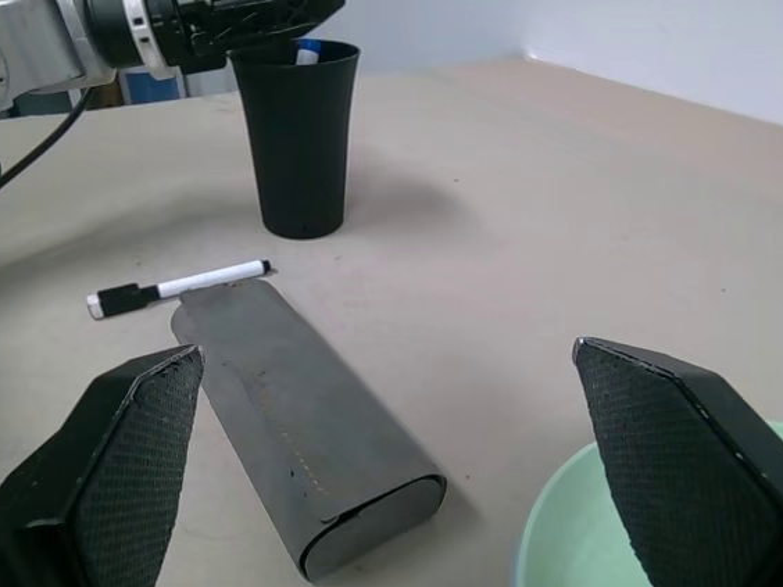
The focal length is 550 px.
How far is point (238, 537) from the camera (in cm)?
20.5
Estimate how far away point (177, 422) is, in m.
0.089
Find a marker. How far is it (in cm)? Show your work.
Location: (122, 299)
Endpoints: (87, 308), (269, 262)
Apparent size = sqrt((269 - 87)**2 + (308 - 262)**2) = 188 px
Real size ~ 11.3 cm
Depth = focal length * real size / apparent size = 550 * 11.3 / 188 = 33.1 cm
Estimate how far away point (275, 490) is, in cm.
19.9
